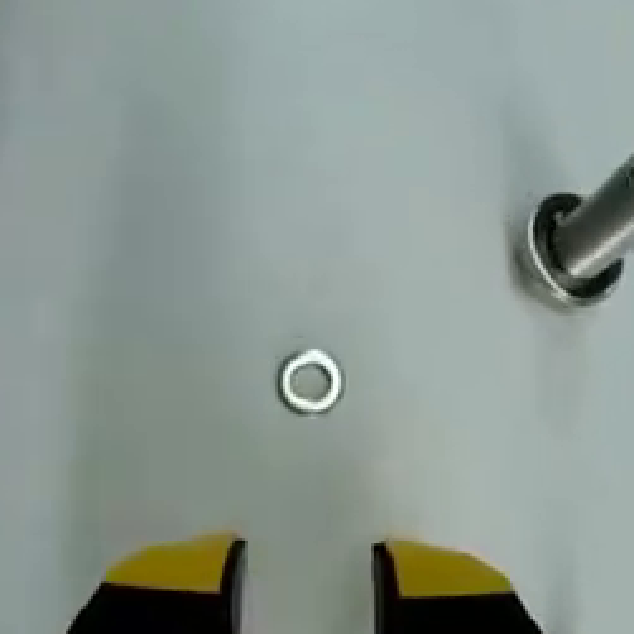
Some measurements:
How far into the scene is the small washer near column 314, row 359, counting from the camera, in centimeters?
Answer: Estimated at 16 cm.
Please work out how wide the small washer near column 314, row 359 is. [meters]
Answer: Somewhere near 0.02 m.
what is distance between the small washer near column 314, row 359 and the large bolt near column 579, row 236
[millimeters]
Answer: It comes to 86 mm.
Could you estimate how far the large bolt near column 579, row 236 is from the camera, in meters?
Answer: Estimated at 0.14 m.
